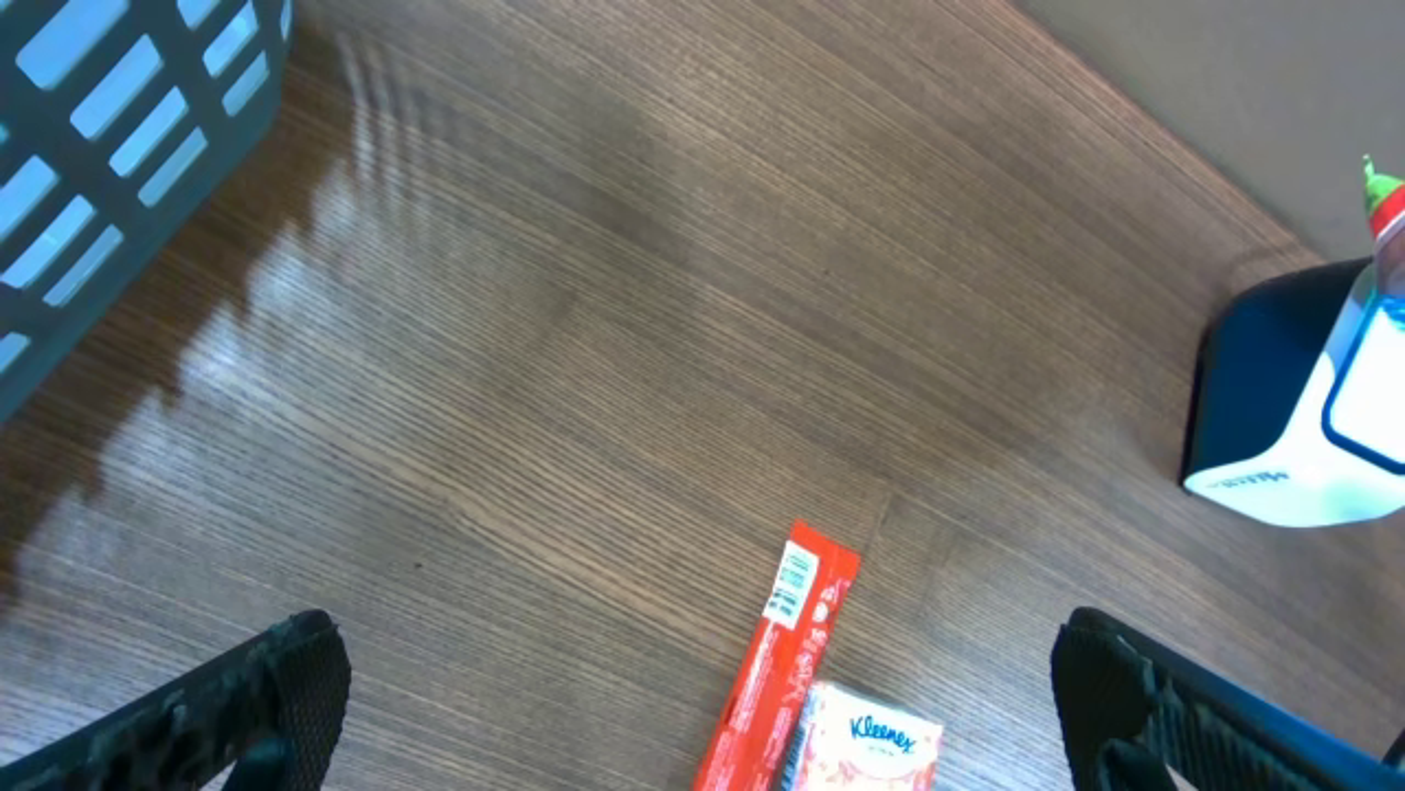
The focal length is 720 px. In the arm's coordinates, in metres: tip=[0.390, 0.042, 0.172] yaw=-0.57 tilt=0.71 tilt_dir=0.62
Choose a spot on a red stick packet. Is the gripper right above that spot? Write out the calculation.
Red stick packet: pixel (817, 572)
Going straight down, the gripper lands at: (550, 575)
Gap right in the image ≈ 0.111 m
Gap up in the image ≈ 0.001 m
Image right, in the arm's axes = (cos(yaw), sin(yaw)) = (cos(-0.57), sin(-0.57)) = (0.842, -0.540)
Image up, in the arm's axes = (-sin(yaw), cos(yaw)) = (0.540, 0.842)
Move = gap right × image right + gap up × image up = 0.111 × (0.842, -0.540) + 0.001 × (0.540, 0.842) = (0.094, -0.059) m
Target = tip + move = (0.390, 0.042) + (0.094, -0.059) = (0.484, -0.017) m
Distance to move = √(0.094² + (-0.059)²) = 0.111 m
Lined up (within 0.02 m)? 0.111 ≥ 0.02, so no
